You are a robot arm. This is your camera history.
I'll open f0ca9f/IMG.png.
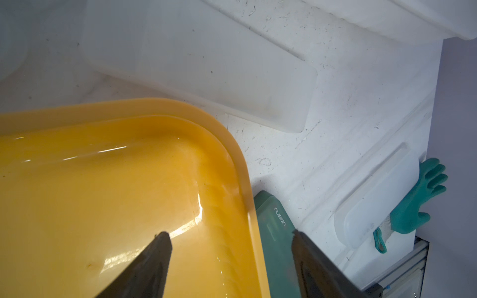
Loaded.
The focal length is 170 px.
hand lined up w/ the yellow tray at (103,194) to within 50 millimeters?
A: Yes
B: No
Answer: B
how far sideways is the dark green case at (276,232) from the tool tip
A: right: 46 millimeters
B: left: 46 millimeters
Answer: A
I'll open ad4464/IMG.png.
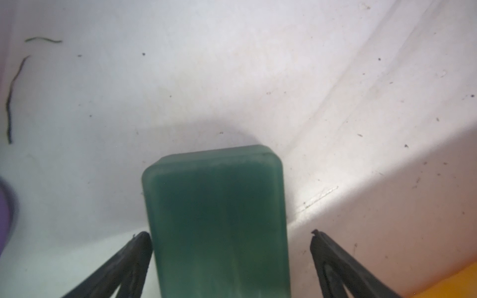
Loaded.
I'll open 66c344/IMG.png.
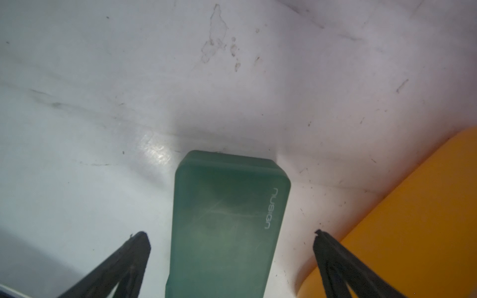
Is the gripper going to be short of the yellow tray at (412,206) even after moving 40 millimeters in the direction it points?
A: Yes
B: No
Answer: B
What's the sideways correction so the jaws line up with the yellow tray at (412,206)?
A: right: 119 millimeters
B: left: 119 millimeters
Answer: A
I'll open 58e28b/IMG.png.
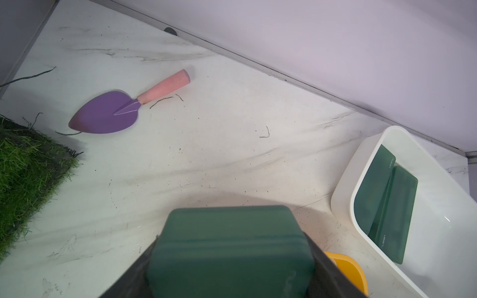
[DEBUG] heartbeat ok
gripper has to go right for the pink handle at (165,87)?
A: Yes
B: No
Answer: B
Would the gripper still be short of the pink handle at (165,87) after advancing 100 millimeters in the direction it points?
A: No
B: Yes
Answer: B
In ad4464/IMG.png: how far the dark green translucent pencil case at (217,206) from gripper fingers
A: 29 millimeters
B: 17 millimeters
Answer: A
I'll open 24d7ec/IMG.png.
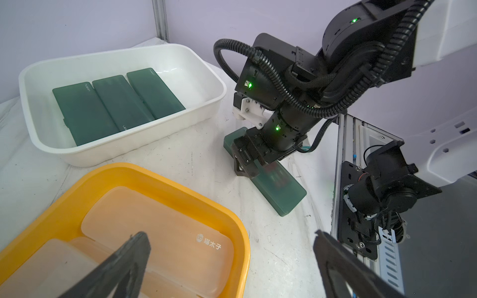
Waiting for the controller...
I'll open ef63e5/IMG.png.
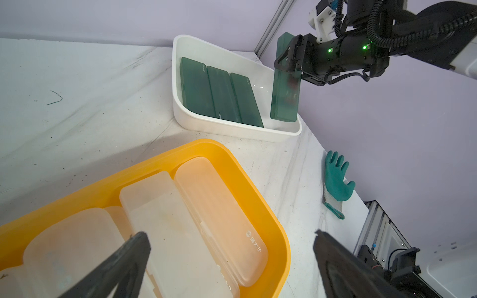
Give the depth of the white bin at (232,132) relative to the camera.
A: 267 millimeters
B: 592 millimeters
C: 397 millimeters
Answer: C
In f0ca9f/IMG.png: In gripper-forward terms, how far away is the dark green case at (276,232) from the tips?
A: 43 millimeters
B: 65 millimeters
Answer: B
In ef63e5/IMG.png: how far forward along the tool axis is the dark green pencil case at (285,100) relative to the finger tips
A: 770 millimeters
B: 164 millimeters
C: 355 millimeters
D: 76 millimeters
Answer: C
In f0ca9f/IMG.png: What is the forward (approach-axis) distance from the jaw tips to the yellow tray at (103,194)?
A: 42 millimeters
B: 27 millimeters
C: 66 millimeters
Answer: A
